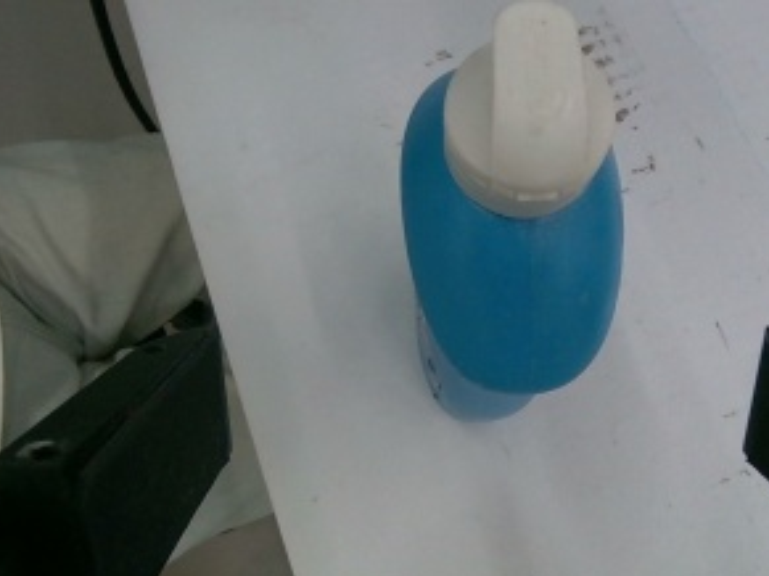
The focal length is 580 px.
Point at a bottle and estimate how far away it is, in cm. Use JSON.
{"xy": [513, 220], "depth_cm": 11.9}
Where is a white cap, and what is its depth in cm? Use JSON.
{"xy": [529, 99], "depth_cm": 10.0}
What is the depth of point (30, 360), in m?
0.395
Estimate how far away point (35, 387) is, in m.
0.391
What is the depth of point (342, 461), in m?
0.278
